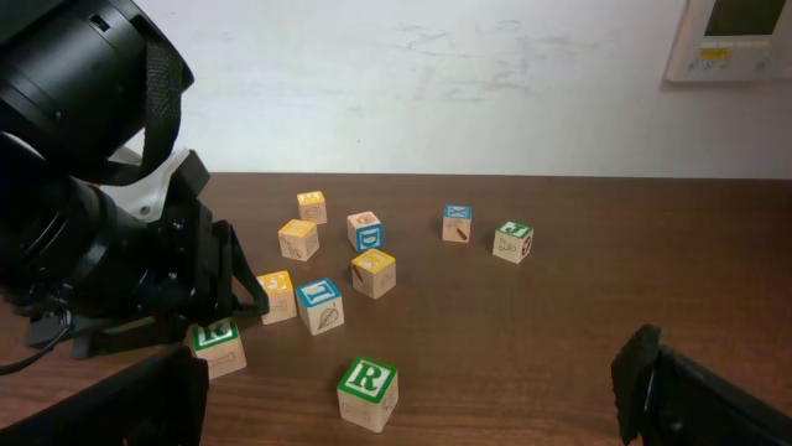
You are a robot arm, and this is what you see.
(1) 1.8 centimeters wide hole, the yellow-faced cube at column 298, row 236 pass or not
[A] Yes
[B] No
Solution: B
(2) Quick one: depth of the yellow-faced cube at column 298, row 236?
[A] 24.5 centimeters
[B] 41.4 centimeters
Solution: B
